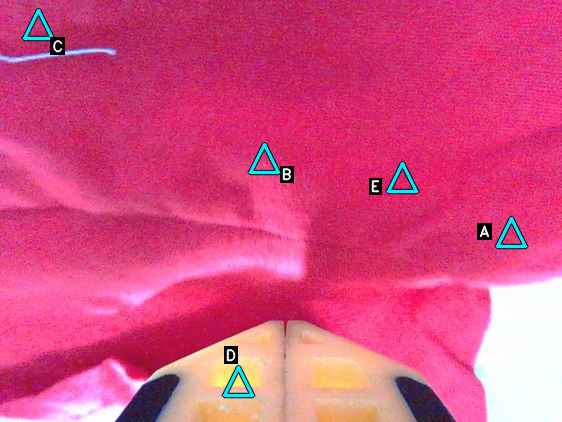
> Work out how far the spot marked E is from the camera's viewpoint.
Looks like 3.3 inches.
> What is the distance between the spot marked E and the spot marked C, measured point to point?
They're about 3.6 inches apart.
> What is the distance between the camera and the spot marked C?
The camera is 3.1 inches from the spot marked C.
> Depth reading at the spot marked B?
Approximately 3.2 inches.
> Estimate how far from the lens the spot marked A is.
Somewhere near 3.2 inches.
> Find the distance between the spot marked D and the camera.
2.8 inches from the camera.
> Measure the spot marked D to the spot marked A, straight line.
Around 2.8 inches.
